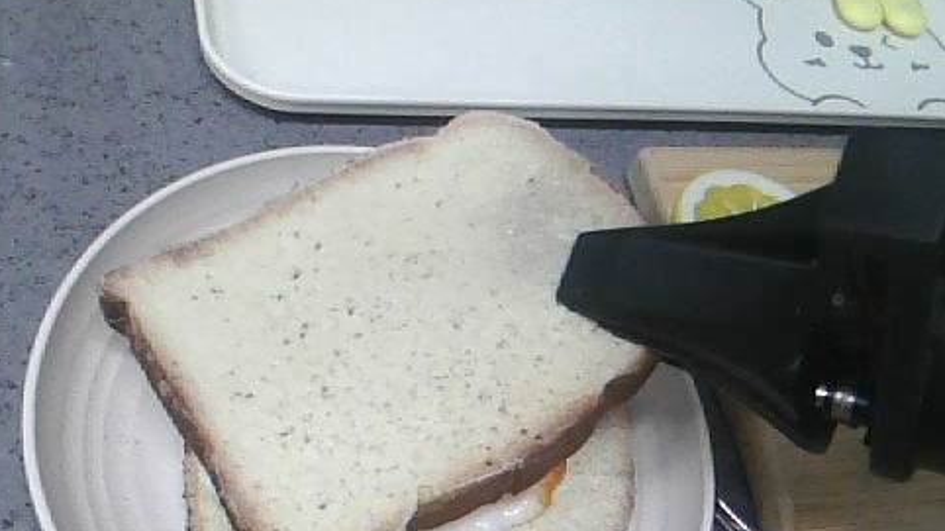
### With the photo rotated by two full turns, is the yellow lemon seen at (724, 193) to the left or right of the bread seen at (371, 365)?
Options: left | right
right

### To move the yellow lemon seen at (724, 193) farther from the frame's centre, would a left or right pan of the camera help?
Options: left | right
left

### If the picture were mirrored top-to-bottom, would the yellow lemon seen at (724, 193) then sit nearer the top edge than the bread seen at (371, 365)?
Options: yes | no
no

